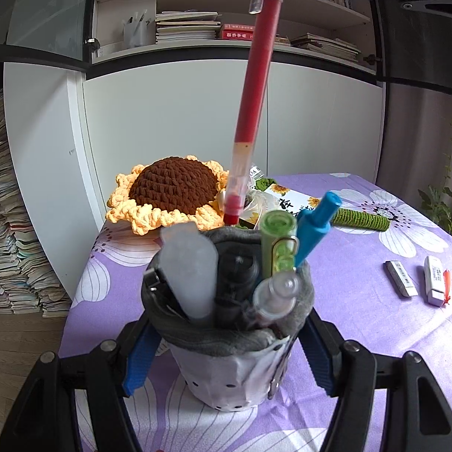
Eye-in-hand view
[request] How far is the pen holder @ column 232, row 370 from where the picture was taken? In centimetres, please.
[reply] 7.5 centimetres
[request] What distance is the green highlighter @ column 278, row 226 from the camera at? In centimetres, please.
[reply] 5.9 centimetres
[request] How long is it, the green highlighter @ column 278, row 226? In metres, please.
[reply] 0.016 metres
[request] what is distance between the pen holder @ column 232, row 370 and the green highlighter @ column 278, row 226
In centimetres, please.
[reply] 5.6 centimetres
